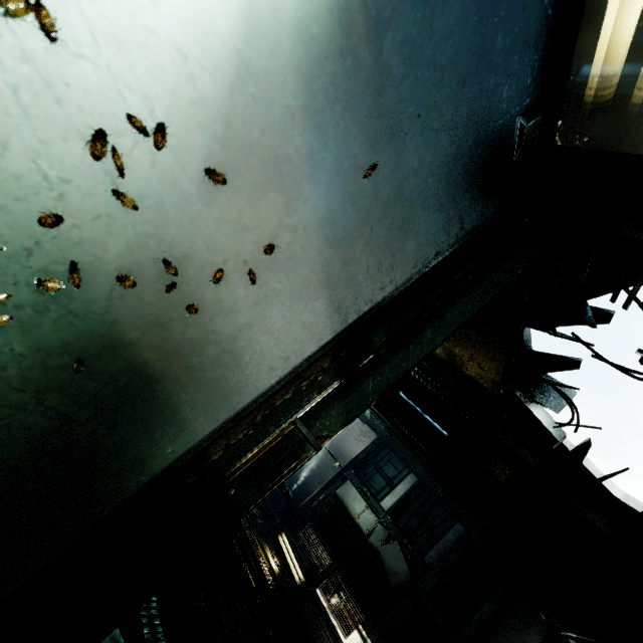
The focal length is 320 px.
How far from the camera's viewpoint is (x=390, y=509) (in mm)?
10047

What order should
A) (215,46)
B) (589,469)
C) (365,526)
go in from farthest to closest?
(365,526) > (589,469) > (215,46)

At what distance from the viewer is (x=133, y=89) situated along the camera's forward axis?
45cm

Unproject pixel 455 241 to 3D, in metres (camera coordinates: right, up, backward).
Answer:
(0.45, 0.27, -1.09)

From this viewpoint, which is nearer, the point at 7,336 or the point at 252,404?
the point at 7,336

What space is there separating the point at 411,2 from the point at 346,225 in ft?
1.38

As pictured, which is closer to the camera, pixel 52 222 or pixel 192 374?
pixel 52 222

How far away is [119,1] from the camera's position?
1.31ft

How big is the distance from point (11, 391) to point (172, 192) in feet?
1.43

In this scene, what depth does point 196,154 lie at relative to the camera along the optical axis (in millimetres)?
528

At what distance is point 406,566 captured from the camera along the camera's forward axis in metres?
9.02

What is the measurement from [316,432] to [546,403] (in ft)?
8.75

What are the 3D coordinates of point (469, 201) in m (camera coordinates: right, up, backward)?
(0.47, 0.38, -1.02)

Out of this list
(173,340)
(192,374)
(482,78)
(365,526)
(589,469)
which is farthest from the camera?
(365,526)

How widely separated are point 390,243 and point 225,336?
1.69ft

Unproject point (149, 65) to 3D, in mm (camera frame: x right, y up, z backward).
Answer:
(-238, 353, -444)

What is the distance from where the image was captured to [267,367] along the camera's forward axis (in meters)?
0.87

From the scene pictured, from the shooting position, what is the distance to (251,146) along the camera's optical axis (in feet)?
1.87

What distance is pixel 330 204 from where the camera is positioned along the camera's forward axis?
73 cm

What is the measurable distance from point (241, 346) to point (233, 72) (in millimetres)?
534

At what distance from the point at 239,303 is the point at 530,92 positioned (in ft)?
3.36

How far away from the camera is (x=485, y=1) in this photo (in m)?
0.69
